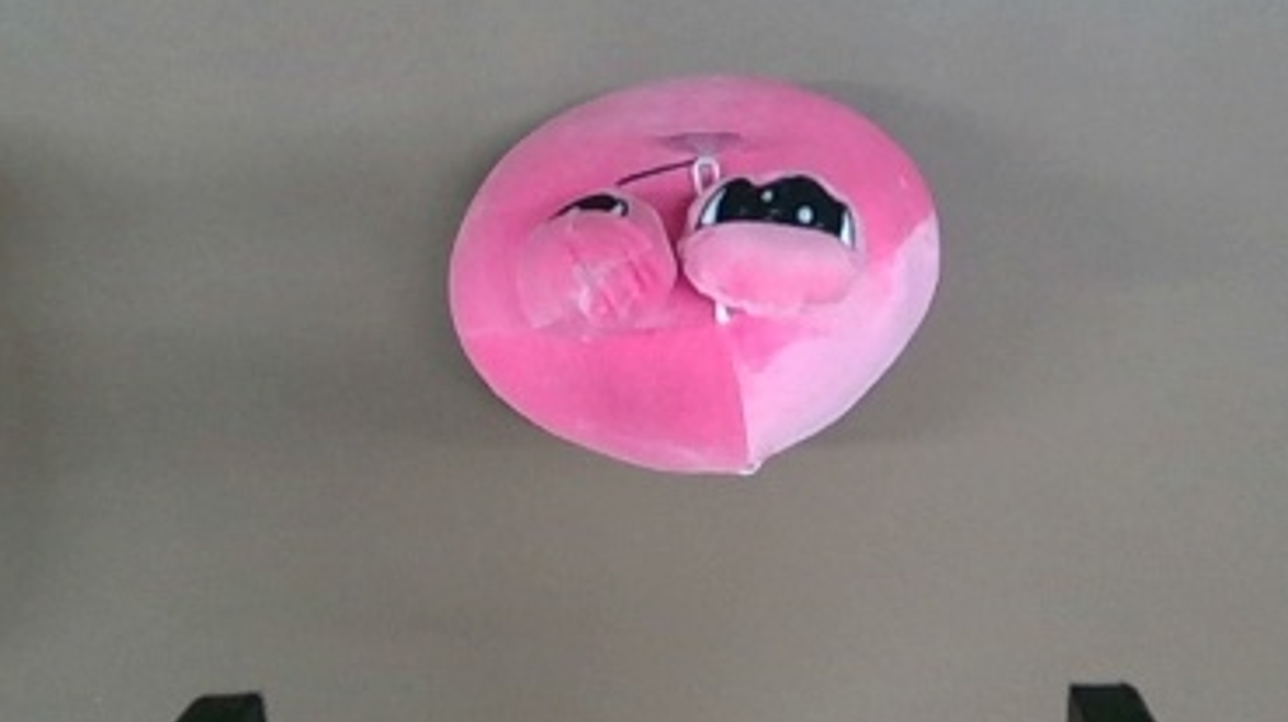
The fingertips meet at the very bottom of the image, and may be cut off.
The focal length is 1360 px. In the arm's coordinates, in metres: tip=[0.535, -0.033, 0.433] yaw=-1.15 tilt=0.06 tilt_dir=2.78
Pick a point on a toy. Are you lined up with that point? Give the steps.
Toy: pixel (696, 266)
Where the gripper would land: (753, 287)
Error right in the picture ≈ -0.017 m
Error up in the picture ≈ 0.006 m
Picture right, in the arm's axes = (cos(yaw), sin(yaw)) = (cos(-1.15), sin(-1.15)) = (0.408, -0.913)
Picture up, in the arm's axes = (-sin(yaw), cos(yaw)) = (0.913, 0.408)
Move = error right × picture right + error up × picture up = -0.017 × (0.408, -0.913) + 0.006 × (0.913, 0.408) = (-0.001, 0.018) m
New position = tip + move = (0.535, -0.033) + (-0.001, 0.018) = (0.534, -0.015) m
Length of the move = √((-0.001)² + 0.018²) = 0.018 m
Lined up (within 0.02 m)? 0.018 < 0.02, so yes
